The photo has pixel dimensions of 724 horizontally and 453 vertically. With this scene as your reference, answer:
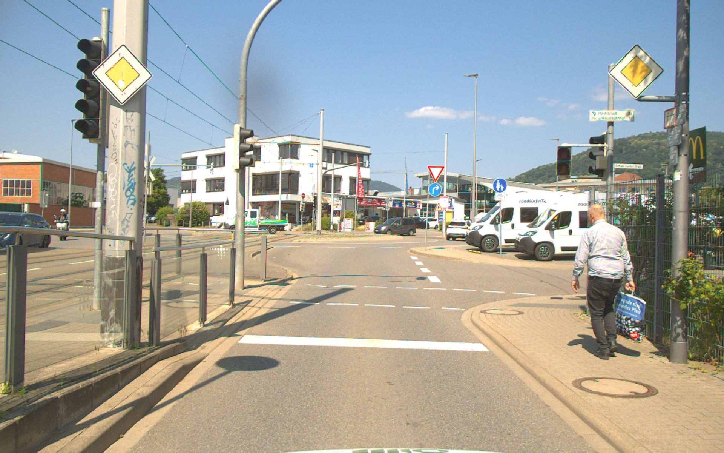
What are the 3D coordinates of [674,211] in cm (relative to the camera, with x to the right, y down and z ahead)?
(352, -12, 698)

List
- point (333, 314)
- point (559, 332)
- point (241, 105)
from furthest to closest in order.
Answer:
point (241, 105)
point (333, 314)
point (559, 332)

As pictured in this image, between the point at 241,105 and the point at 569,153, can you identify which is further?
the point at 241,105

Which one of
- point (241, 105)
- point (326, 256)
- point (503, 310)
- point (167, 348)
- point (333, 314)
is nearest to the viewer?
point (167, 348)

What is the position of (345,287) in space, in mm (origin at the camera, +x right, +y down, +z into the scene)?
(-503, 1404, 13883)

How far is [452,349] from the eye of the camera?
7486mm

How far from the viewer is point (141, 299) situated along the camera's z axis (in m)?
10.2

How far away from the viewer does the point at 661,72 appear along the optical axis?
21.5 feet

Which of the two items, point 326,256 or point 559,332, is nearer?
point 559,332

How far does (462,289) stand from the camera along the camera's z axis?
14268 mm

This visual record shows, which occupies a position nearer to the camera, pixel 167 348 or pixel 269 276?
pixel 167 348

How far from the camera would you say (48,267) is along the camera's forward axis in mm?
14912

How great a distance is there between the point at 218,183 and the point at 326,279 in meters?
64.9

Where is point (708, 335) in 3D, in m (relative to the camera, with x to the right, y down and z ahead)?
(3.74, 1.18, 6.69)

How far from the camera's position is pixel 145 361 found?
5567 millimetres

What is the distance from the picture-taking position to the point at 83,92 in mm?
8591

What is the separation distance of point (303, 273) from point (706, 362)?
11.8 meters

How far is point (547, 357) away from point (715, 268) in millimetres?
2024

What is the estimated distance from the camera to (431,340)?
806 centimetres

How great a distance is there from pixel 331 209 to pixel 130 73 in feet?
201

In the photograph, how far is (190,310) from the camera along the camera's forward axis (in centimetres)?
973

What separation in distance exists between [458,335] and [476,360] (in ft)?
4.95

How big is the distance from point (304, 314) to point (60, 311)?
3580mm
